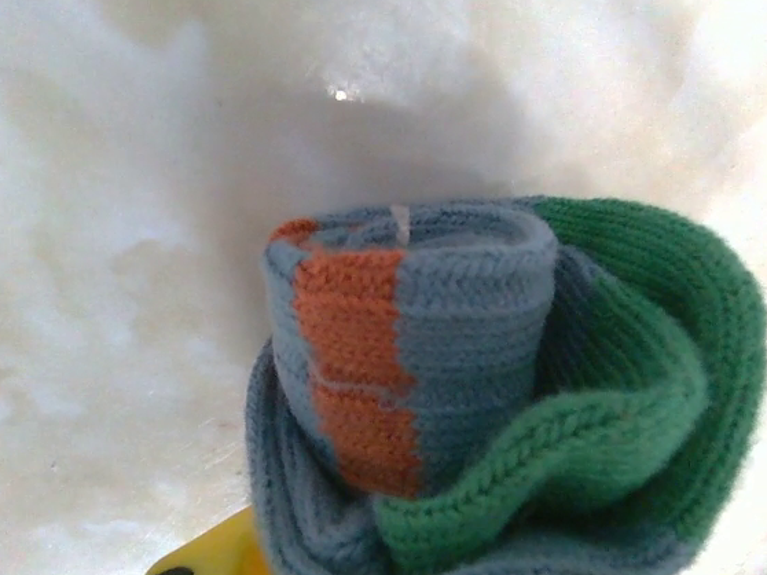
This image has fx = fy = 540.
my fingertips and the blue-teal sock at (x=483, y=337), less than 20 millimeters apart? True or false?
Answer: false
